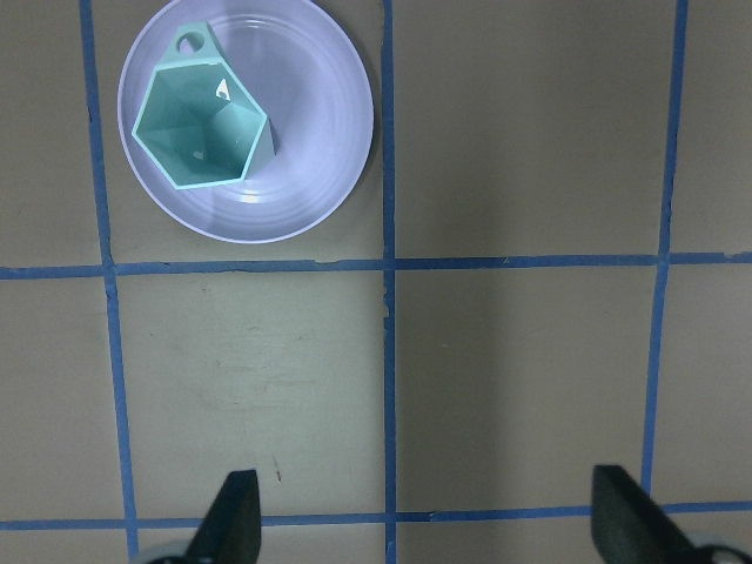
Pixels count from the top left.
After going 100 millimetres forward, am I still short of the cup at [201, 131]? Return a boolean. True
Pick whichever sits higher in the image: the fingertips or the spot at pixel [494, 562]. In the image, the fingertips appear higher than the spot at pixel [494, 562].
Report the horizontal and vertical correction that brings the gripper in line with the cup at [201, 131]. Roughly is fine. The horizontal and vertical correction to target the cup at [201, 131] is 161 millimetres left and 150 millimetres up.
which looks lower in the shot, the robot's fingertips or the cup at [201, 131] In the shot, the robot's fingertips appear lower than the cup at [201, 131].
